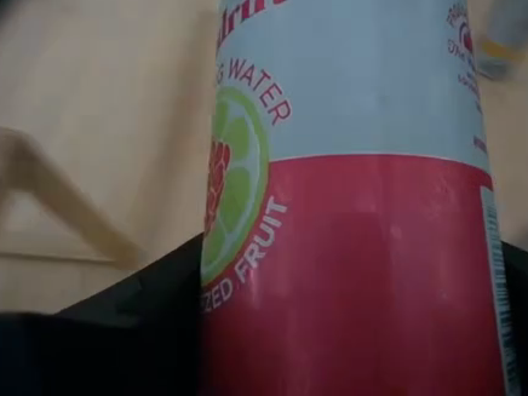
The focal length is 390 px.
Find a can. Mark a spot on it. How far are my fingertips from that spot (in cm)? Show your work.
Where the fingertips would meet: pixel (351, 250), depth ≈ 11.0 cm
Can: pixel (356, 300), depth ≈ 6.0 cm
Ahead = object depth − fingertip depth = 6.0 − 11.0 = -5.0 cm
Right of the fingertips ≈ -0.4 cm
Down from the fingertips ≈ -0.1 cm
Total distance = √(ahead² + right² + down²) = √((-5.0)² + (-0.4)² + (-0.1)²) = 5.0 cm
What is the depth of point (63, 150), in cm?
39.2
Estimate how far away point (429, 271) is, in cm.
6.2
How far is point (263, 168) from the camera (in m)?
0.070
